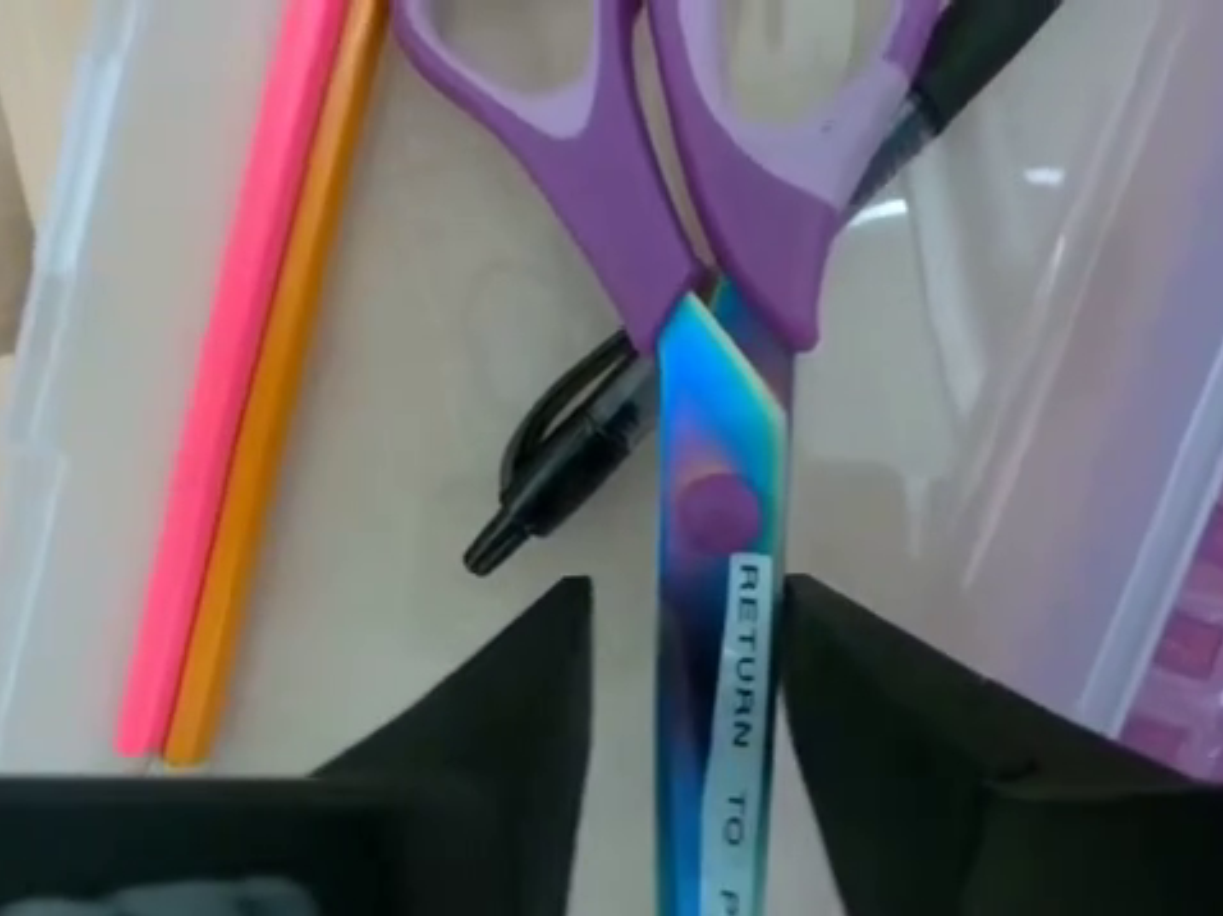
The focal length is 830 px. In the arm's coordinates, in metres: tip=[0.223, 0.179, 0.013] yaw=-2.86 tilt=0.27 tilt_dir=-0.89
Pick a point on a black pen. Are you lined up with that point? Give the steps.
Black pen: pixel (576, 461)
Where the gripper would land: (681, 604)
Offset right in the picture ~ -0.016 m
Offset up in the picture ~ 0.017 m
Picture right, in the arm's axes = (cos(yaw), sin(yaw)) = (cos(-2.86), sin(-2.86)) = (-0.961, -0.278)
Picture up, in the arm's axes = (-sin(yaw), cos(yaw)) = (0.278, -0.961)
Move = offset right * picture right + offset up * picture up = -0.016 * (-0.961, -0.278) + 0.017 * (0.278, -0.961) = (0.020, -0.012) m
New position = tip + move = (0.223, 0.179) + (0.020, -0.012) = (0.243, 0.167) m
Length of the move = sqrt(0.020**2 + (-0.012)**2) = 0.023 m
Lined up (within 0.02 m)? 0.023 >= 0.02, so no
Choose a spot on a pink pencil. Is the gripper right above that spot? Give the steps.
Pink pencil: pixel (254, 336)
Where the gripper would land: (681, 604)
Offset right in the picture ~ -0.067 m
Offset up in the picture ~ 0.036 m
Picture right, in the arm's axes = (cos(yaw), sin(yaw)) = (cos(-2.86), sin(-2.86)) = (-0.961, -0.278)
Picture up, in the arm's axes = (-sin(yaw), cos(yaw)) = (0.278, -0.961)
Move = offset right * picture right + offset up * picture up = -0.067 * (-0.961, -0.278) + 0.036 * (0.278, -0.961) = (0.074, -0.016) m
New position = tip + move = (0.223, 0.179) + (0.074, -0.016) = (0.297, 0.163) m
Length of the move = sqrt(0.074**2 + (-0.016)**2) = 0.076 m
Lined up (within 0.02 m)? 0.076 >= 0.02, so no
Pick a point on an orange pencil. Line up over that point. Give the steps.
Orange pencil: pixel (259, 456)
Where the gripper would land: (681, 604)
Offset right in the picture ~ -0.067 m
Offset up in the picture ~ 0.017 m
Picture right, in the arm's axes = (cos(yaw), sin(yaw)) = (cos(-2.86), sin(-2.86)) = (-0.961, -0.278)
Picture up, in the arm's axes = (-sin(yaw), cos(yaw)) = (0.278, -0.961)
Move = offset right * picture right + offset up * picture up = -0.067 * (-0.961, -0.278) + 0.017 * (0.278, -0.961) = (0.069, 0.002) m
New position = tip + move = (0.223, 0.179) + (0.069, 0.002) = (0.292, 0.181) m
Length of the move = sqrt(0.069**2 + 0.002**2) = 0.069 m
Lined up already (within 0.02 m)? 0.069 >= 0.02, so no
